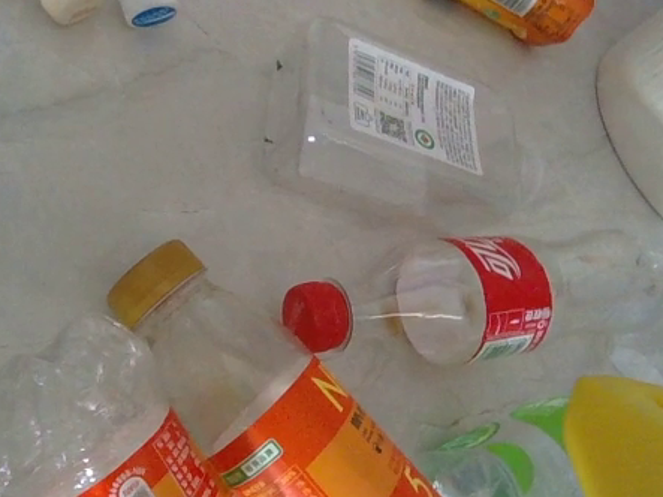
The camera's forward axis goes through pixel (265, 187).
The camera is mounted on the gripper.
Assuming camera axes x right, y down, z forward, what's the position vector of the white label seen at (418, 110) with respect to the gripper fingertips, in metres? [0.081, -0.077, 0.223]
